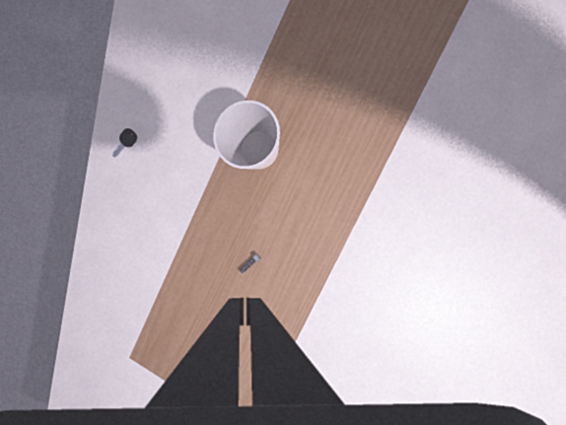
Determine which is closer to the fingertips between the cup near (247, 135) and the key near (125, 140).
the cup
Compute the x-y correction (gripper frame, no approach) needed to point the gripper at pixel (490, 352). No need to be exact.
right 31 centimeters; down 20 centimeters
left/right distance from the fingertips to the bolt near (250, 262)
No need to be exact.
right 1 centimeter
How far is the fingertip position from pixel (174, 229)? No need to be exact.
roughly 36 centimeters
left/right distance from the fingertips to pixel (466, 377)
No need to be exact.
right 29 centimeters
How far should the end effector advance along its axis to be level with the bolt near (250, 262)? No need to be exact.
roughly 28 centimeters
